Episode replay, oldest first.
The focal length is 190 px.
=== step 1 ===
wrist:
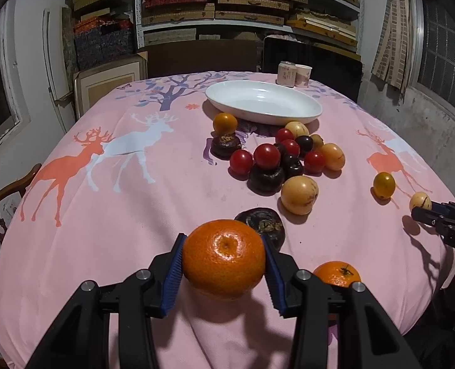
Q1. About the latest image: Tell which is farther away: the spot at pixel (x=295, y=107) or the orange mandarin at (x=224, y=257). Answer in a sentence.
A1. The more distant is the spot at pixel (x=295, y=107).

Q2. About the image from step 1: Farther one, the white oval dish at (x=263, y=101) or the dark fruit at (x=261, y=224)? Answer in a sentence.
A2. The white oval dish is further away.

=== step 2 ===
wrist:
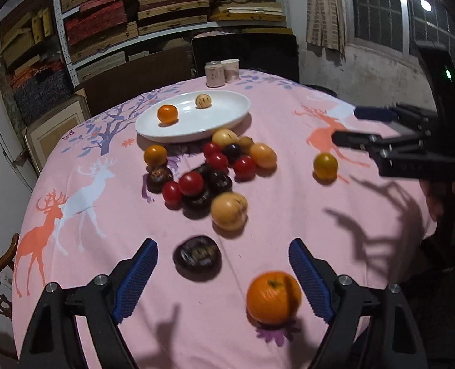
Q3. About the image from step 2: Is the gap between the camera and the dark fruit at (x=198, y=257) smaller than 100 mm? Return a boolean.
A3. false

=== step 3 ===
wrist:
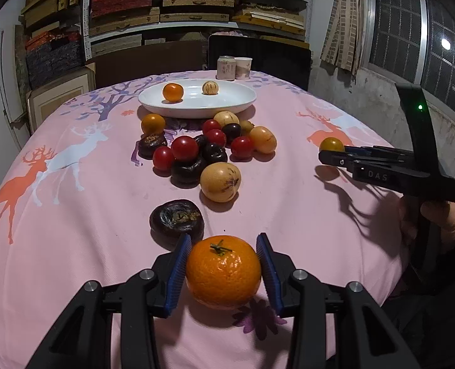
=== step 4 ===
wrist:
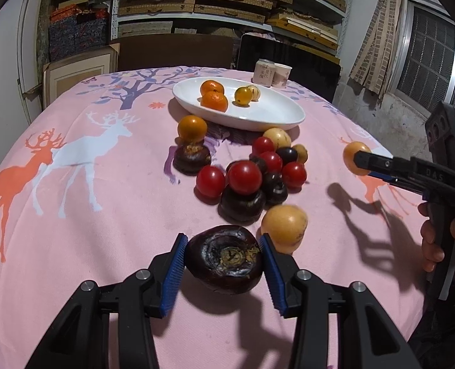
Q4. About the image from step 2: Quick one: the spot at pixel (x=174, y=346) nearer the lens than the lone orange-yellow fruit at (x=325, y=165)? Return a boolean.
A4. true

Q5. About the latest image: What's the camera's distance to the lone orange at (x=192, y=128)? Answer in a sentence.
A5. The camera is 232 mm from the lone orange at (x=192, y=128).

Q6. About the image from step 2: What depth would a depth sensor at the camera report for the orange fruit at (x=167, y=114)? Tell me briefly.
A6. 388 mm.

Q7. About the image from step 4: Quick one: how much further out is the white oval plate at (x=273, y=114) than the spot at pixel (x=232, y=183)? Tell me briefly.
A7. 212 mm, approximately.

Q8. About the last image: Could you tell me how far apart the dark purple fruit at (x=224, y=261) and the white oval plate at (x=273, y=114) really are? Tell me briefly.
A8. Roughly 344 mm.

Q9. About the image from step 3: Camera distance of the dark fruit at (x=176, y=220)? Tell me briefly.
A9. 153 mm, roughly.

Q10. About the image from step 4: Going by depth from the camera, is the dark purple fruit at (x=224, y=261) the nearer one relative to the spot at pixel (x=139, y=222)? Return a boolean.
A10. true

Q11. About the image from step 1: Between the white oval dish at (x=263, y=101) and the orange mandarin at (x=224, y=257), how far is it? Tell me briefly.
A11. 426 mm

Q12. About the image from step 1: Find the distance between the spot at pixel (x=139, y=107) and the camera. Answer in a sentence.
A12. It's roughly 401 mm from the lens.

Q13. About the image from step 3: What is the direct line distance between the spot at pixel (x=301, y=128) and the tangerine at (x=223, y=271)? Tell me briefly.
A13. approx 336 mm

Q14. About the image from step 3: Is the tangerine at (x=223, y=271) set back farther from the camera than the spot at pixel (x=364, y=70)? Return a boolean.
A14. false

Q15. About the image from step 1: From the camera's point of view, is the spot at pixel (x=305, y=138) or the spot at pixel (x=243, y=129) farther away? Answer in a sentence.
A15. The spot at pixel (x=243, y=129) is farther.

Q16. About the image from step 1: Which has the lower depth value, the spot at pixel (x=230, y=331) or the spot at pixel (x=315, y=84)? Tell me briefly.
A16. Closer: the spot at pixel (x=230, y=331)

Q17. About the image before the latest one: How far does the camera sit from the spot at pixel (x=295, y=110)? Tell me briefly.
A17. 427 mm, roughly.

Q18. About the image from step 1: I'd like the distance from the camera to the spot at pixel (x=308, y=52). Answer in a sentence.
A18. The camera is 1158 mm from the spot at pixel (x=308, y=52).

